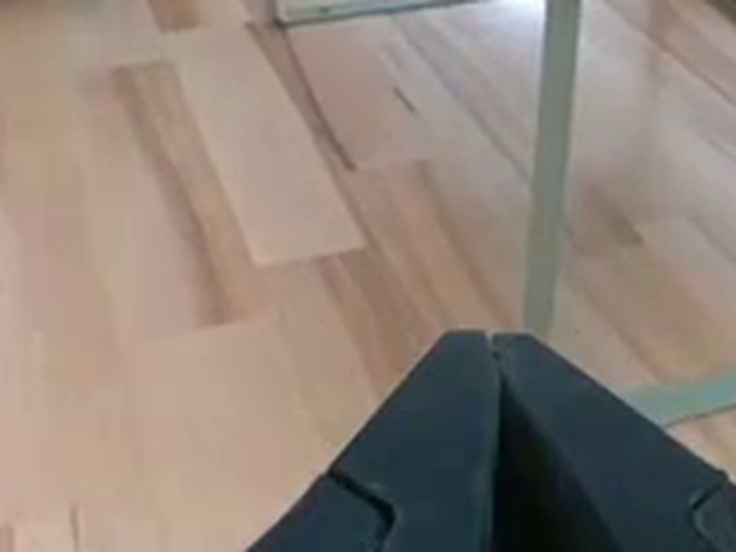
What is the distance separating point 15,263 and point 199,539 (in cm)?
14.9

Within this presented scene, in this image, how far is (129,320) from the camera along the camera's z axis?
385 millimetres

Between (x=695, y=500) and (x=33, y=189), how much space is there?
411 millimetres

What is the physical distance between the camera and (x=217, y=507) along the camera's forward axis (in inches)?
12.58

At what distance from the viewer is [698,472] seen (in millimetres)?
75

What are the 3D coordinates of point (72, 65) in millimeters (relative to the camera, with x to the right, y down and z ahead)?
(-138, -99, 536)

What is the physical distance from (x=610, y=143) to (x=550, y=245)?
0.193 meters

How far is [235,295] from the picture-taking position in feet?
1.296

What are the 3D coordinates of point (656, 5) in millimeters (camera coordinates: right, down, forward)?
(152, -142, 588)

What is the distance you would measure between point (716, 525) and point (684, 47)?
0.515 metres

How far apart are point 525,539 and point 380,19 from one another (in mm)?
514

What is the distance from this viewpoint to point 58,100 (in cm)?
51.0

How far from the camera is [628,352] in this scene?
1.209 feet

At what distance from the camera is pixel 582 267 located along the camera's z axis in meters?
0.406

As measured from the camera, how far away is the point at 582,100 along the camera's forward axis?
1.660 feet

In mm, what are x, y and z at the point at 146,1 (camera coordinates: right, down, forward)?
(-116, -145, 596)

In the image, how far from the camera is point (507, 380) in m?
0.093
